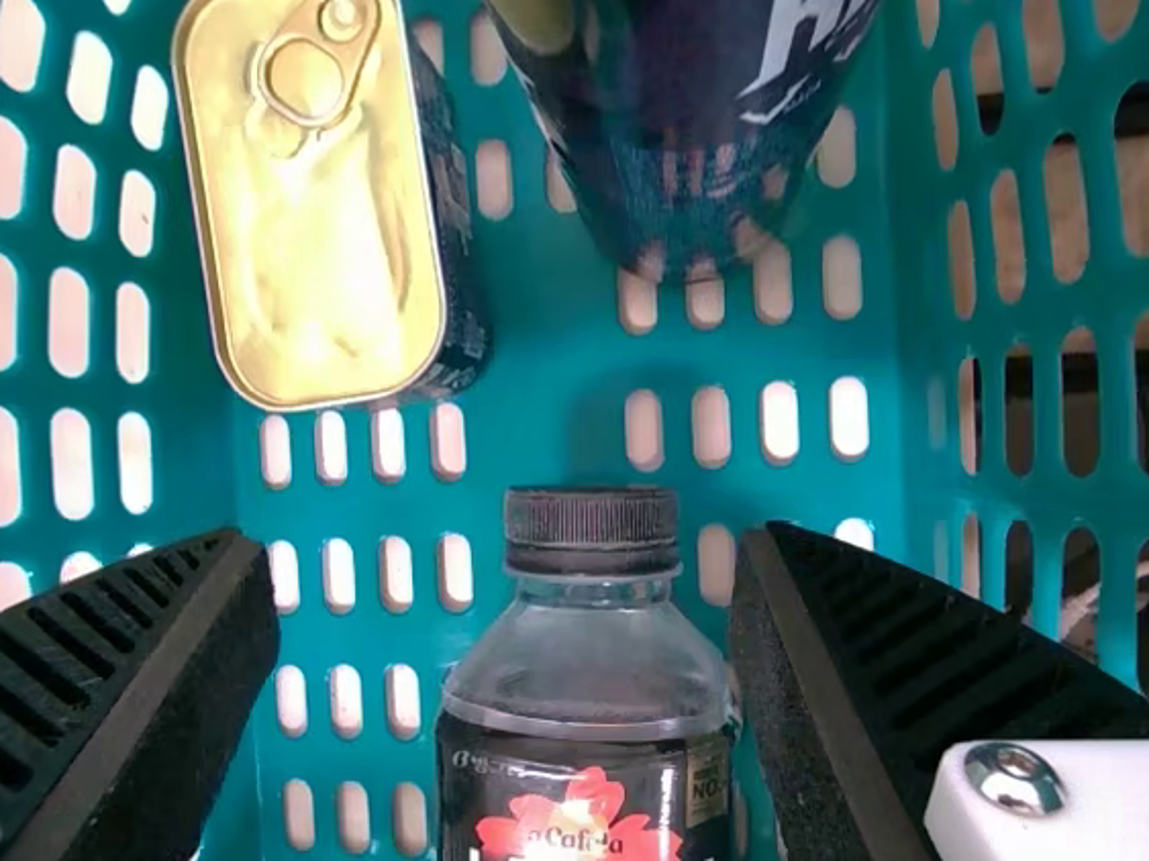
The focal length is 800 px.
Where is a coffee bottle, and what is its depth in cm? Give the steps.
Location: (584, 715)
Edges: (437, 733), (733, 733)
Size in the image = 733 - 437 = 296 px
Real size ≈ 6.1 cm
Distance = focal length · real size / size in the image = 800 · 6.1 / 296 = 16.5 cm
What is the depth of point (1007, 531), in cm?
15.9
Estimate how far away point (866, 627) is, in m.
0.095
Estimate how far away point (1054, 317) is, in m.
0.140
